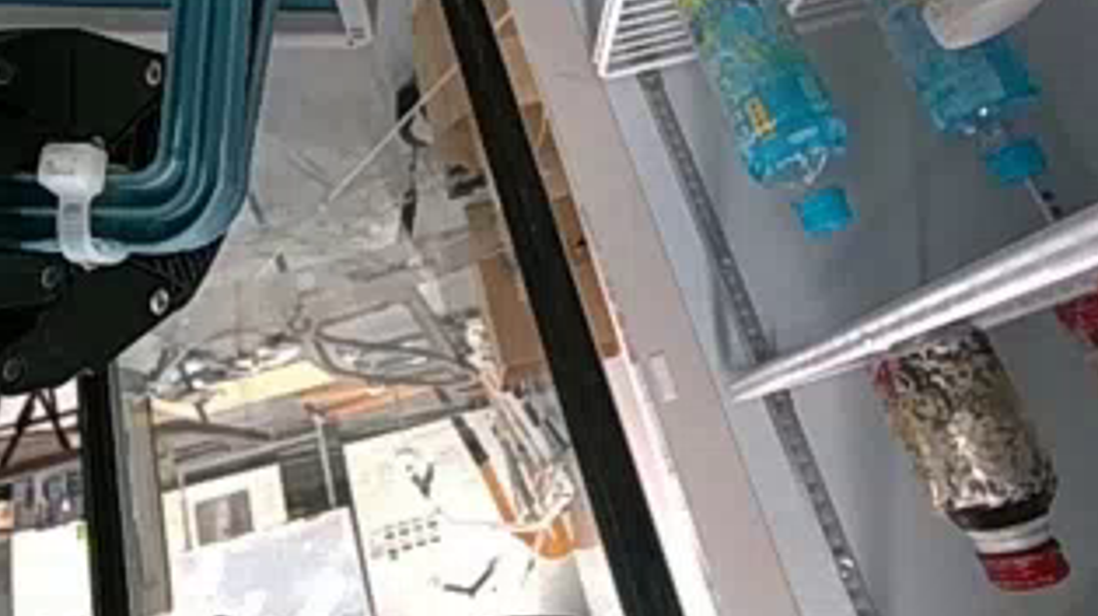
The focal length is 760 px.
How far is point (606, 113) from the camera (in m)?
0.66
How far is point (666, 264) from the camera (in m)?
0.61
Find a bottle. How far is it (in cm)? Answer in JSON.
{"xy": [788, 124], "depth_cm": 45.7}
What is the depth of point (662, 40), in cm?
62.3
